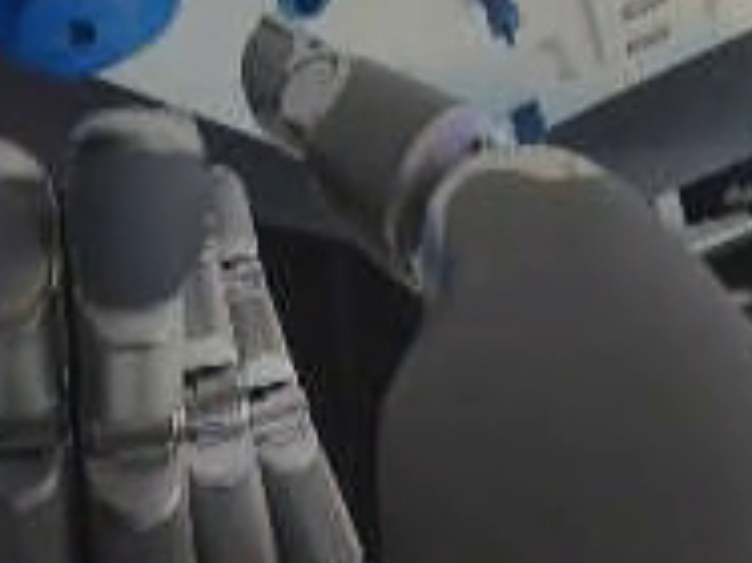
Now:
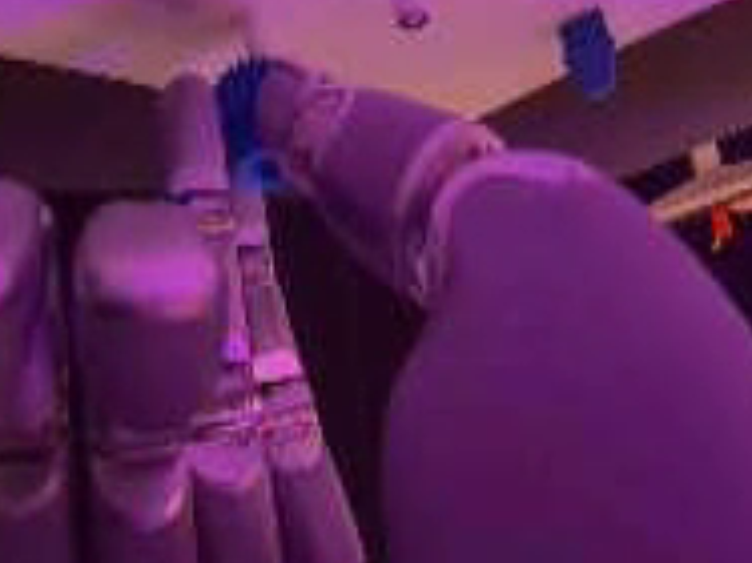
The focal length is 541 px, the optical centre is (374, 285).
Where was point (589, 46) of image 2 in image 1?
[530, 125]
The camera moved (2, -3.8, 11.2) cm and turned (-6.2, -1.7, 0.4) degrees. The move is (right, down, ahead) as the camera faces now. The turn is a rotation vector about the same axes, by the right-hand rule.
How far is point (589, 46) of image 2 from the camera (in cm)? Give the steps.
Same point in image 1: (530, 125)
Lens distortion: too large to triangulate
Estimated depth ≈ 18.4 cm
